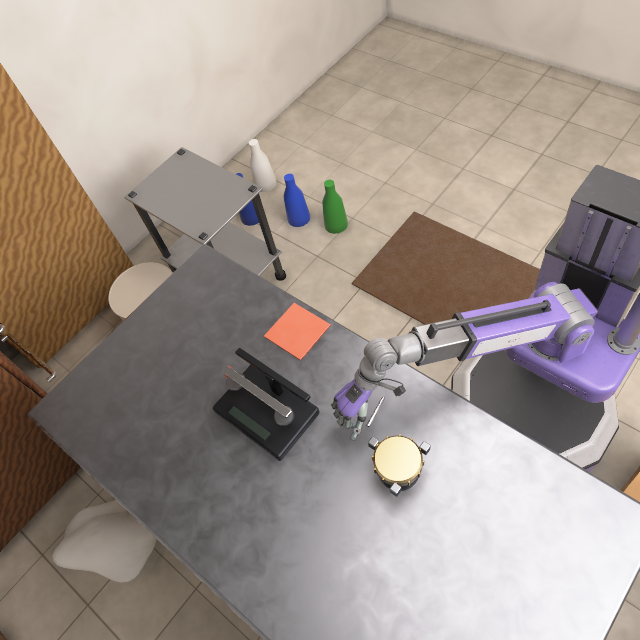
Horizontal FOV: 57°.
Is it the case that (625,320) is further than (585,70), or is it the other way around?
(585,70)

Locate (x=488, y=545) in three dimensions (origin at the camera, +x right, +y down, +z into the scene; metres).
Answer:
(0.408, 0.546, 1.426)

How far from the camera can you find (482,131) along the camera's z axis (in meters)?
3.322

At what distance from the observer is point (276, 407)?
1.534 metres

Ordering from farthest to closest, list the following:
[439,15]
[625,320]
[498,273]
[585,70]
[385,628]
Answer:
[439,15] > [585,70] > [498,273] > [625,320] > [385,628]

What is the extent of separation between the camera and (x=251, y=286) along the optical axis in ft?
6.387

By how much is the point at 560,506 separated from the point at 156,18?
255.5cm

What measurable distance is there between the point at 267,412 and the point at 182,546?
409 mm

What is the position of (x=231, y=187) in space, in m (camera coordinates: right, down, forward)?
(-0.372, -0.557, 2.479)

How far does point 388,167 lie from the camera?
10.737 feet

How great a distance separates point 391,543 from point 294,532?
9.71 inches

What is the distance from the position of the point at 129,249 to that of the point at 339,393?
6.773ft

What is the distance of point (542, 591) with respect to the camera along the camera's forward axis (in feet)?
4.456

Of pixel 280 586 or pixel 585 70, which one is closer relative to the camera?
pixel 280 586

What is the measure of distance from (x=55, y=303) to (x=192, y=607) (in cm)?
147.9

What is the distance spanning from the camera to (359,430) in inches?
59.62

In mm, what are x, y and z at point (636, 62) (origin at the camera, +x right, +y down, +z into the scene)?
(1722, -1401, 3208)

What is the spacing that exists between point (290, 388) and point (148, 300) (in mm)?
690

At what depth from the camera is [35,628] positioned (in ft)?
7.316

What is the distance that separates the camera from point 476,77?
3.577 meters

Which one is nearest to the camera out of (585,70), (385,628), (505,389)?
(385,628)

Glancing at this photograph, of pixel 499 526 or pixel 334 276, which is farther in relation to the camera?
pixel 334 276

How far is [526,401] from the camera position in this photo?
7.154 ft
